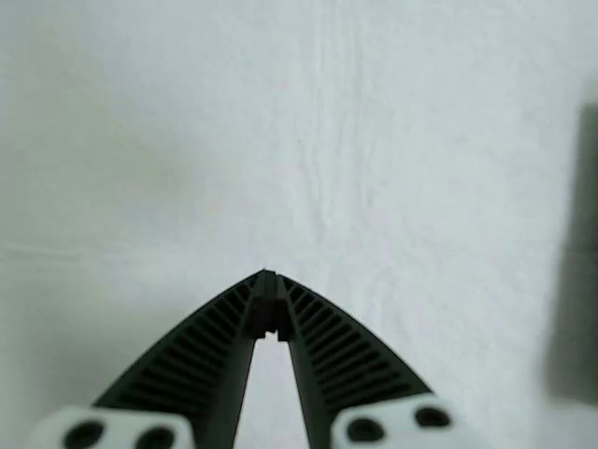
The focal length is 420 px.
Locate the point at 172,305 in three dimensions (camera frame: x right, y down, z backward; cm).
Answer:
(-6.0, 3.8, -20.1)

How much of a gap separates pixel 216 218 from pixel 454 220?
104mm

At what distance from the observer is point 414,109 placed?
174 mm

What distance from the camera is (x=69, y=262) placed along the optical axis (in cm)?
20.3

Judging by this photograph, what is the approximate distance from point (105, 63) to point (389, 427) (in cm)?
18.4

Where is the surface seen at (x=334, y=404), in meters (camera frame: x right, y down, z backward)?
(0.007, 0.035, -0.082)

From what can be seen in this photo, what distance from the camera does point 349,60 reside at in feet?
0.569

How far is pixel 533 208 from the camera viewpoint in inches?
6.89

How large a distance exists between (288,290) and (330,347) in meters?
0.032

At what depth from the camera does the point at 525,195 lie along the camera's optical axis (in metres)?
0.174

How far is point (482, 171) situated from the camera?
17.5 centimetres

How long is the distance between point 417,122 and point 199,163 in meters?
0.095

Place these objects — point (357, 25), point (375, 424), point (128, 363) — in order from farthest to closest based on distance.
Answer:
point (128, 363), point (357, 25), point (375, 424)

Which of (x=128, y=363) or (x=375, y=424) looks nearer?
(x=375, y=424)

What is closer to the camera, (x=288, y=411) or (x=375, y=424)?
(x=375, y=424)

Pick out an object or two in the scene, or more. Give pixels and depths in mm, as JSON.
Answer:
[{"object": "bare table", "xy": [279, 112], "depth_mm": 180}]

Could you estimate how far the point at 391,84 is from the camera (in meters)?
0.173

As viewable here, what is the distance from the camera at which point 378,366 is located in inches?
3.58
